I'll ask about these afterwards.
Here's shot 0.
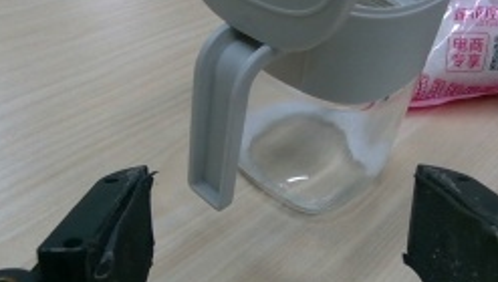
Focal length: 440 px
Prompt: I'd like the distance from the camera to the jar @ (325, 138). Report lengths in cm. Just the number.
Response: 25.2

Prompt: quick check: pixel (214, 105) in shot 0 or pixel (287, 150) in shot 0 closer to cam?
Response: pixel (214, 105) in shot 0

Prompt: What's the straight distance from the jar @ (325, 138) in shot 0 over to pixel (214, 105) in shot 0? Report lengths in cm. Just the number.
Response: 10.3

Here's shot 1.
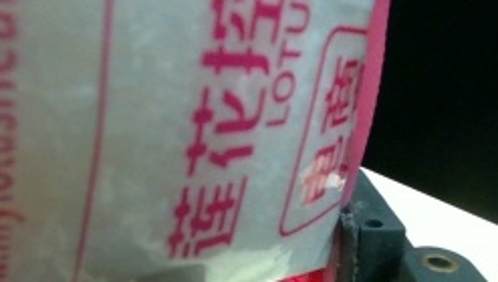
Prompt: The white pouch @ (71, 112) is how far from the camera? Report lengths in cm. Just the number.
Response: 4.4

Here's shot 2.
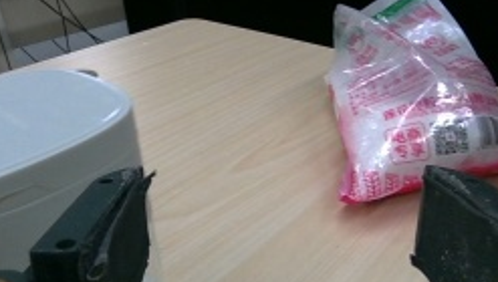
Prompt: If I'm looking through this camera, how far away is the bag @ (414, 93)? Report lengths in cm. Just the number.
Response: 28.7

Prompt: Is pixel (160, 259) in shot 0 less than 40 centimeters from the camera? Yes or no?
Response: yes

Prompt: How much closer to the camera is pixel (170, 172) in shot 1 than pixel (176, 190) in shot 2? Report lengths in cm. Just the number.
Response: 24.7

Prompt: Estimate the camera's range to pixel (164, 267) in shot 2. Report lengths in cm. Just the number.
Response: 23.7

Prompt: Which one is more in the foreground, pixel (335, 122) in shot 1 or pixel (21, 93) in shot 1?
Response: pixel (21, 93) in shot 1

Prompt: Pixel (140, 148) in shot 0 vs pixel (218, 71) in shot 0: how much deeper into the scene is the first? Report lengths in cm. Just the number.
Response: 12.6

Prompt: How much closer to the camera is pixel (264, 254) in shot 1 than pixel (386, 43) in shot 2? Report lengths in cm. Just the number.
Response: 25.2

